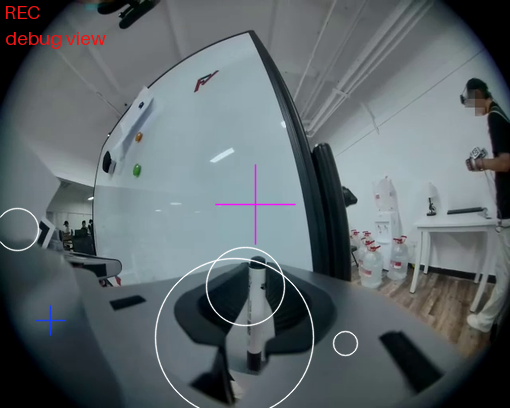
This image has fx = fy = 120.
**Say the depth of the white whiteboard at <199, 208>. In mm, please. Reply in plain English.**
The camera depth at the white whiteboard at <199, 208> is 156 mm.

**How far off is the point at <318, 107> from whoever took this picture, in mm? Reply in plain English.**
The camera is separated from the point at <318, 107> by 2309 mm.

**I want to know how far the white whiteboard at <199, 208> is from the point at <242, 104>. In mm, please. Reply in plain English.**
A straight line from the white whiteboard at <199, 208> to the point at <242, 104> would be 171 mm long.

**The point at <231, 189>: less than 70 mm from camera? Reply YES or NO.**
NO

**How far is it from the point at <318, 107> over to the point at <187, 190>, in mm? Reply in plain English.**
The estimated distance from the point at <187, 190> to the point at <318, 107> is 3584 mm.

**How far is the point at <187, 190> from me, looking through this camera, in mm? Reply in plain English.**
Judging by eye, the point at <187, 190> is 164 mm from the camera.

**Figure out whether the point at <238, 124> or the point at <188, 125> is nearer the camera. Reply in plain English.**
Between the point at <238, 124> and the point at <188, 125>, the nearer to the camera turns out to be the point at <238, 124>.

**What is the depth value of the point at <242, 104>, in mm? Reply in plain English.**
The estimated depth of the point at <242, 104> from the camera is 157 mm.

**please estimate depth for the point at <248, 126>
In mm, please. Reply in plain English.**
The image puts the point at <248, 126> at a depth of 151 mm.

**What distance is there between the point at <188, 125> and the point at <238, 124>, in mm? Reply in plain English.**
As the crow flies, the point at <188, 125> to the point at <238, 124> is 107 mm.

